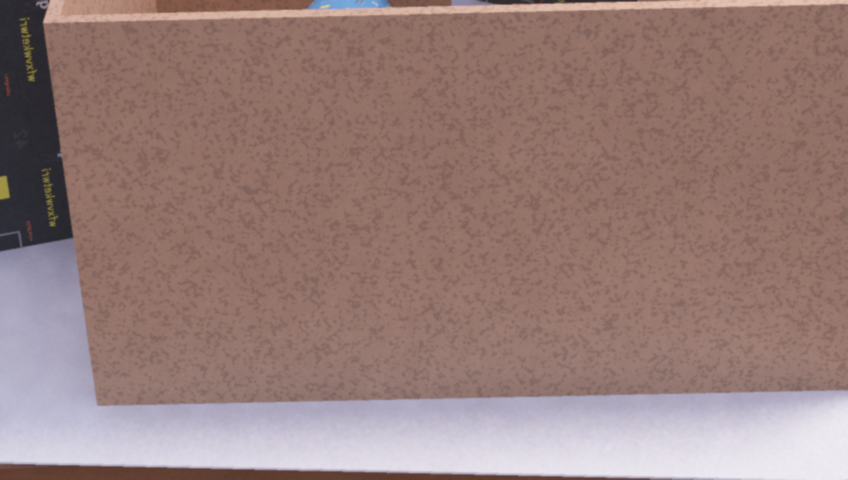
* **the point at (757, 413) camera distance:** 42.8 inches
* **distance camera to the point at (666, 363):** 42.9 inches
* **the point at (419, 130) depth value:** 40.0 inches
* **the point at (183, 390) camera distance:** 43.3 inches
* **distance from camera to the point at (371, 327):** 42.5 inches
